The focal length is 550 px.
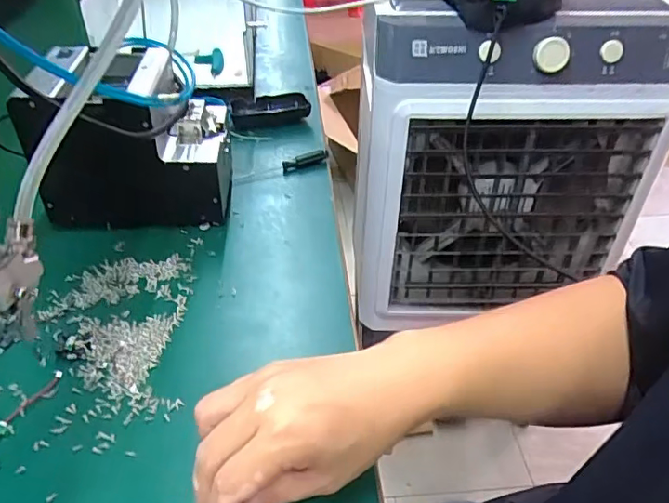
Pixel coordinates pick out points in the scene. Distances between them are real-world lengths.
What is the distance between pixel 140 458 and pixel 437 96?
532 millimetres

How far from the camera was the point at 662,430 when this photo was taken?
0.27 meters

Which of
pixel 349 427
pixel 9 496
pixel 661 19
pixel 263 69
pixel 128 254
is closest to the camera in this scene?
pixel 349 427

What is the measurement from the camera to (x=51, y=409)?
40.1 cm

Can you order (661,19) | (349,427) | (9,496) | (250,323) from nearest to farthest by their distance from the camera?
(349,427), (9,496), (250,323), (661,19)

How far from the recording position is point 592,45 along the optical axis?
0.67 metres

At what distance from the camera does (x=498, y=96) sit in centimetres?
68.5

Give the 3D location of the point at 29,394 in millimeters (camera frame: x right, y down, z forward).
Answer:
(-233, 109, 408)

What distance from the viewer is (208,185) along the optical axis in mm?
542

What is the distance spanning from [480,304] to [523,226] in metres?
0.14

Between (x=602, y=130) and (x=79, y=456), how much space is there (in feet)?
2.31

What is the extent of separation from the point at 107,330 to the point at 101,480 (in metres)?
0.14

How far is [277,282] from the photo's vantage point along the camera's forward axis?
0.52m

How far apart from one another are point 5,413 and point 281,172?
1.263 feet

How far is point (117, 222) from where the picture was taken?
561 millimetres

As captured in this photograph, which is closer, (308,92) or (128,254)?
(128,254)

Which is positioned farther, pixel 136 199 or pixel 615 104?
pixel 615 104

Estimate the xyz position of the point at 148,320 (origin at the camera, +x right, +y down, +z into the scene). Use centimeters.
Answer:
(-16.3, 6.0, 47.1)

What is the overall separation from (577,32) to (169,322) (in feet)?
1.87

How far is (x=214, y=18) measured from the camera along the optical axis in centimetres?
85.3

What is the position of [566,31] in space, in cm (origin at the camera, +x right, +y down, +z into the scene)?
(27.3, -25.9, 65.5)

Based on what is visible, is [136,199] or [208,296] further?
[136,199]

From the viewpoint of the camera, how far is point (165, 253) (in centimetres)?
53.8
